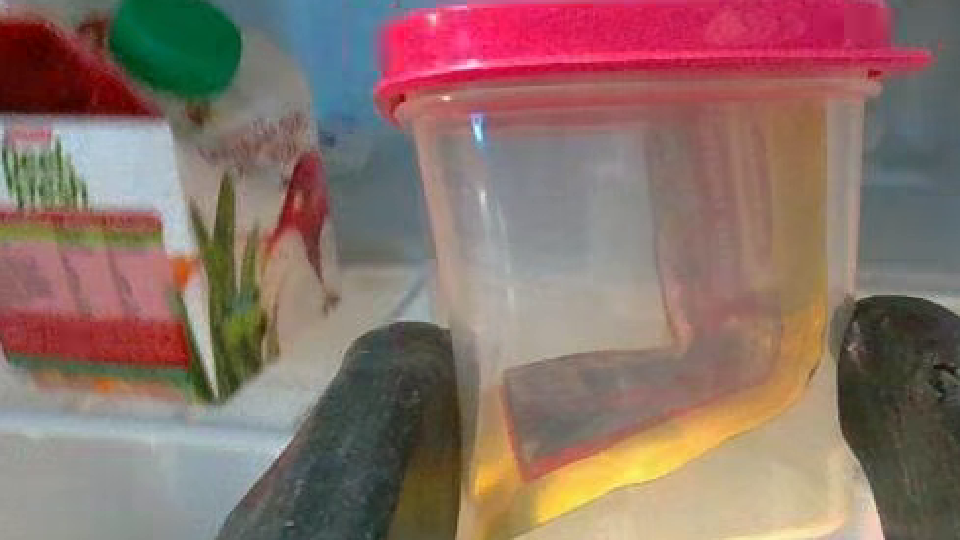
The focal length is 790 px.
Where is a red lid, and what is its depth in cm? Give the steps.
Position in the image: (438, 46)
Opposite edges: (380, 63), (889, 20)
Size in the image = sqrt((889 - 380)**2 + (63 - 20)**2) = 511 px
Real size ~ 5.8 cm
Distance from the camera = focal length * real size / size in the image = 790 * 5.8 / 511 = 9.0 cm
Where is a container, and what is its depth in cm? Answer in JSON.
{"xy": [639, 163], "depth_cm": 8.9}
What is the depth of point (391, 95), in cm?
9.0
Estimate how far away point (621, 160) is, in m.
0.09
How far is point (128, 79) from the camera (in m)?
0.18
